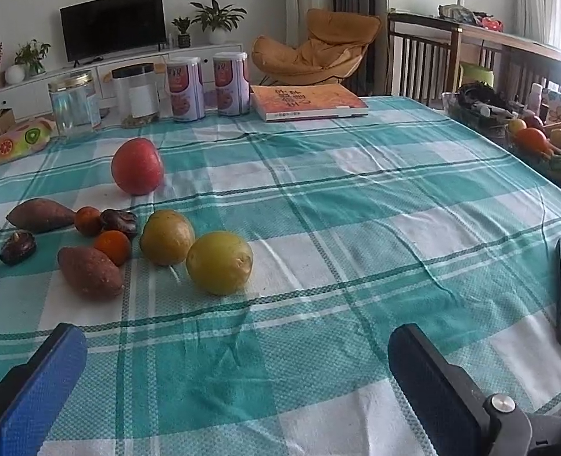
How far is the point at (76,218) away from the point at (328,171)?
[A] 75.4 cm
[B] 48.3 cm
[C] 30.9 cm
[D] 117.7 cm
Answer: [C] 30.9 cm
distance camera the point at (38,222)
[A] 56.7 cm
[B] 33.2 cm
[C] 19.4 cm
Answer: [B] 33.2 cm
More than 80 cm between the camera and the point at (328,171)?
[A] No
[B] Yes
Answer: [A] No
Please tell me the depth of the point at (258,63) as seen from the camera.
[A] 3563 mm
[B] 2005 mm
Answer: [B] 2005 mm
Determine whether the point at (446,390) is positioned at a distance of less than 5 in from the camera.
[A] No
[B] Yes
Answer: [B] Yes
